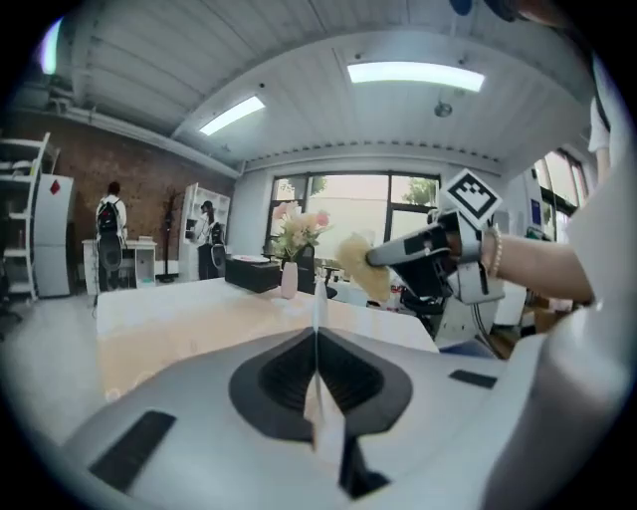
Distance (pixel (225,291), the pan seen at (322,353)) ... not in the image
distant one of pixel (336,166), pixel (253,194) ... pixel (253,194)
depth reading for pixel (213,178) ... 2.75 m
